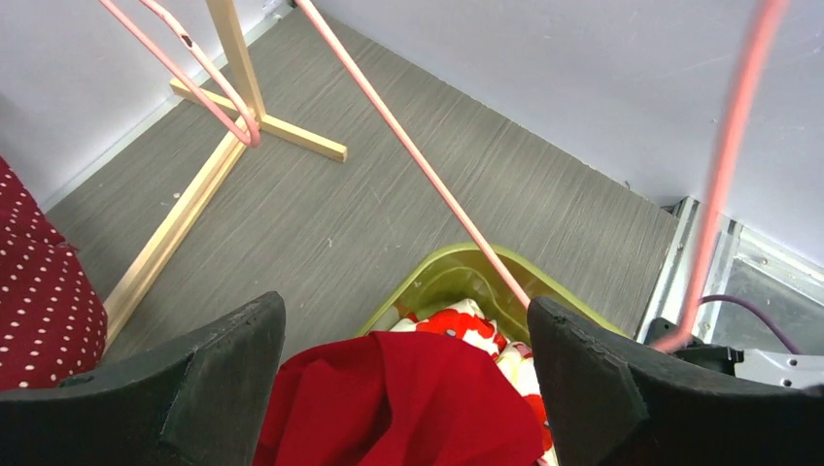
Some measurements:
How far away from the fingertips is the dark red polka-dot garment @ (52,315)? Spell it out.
Twenty-four centimetres
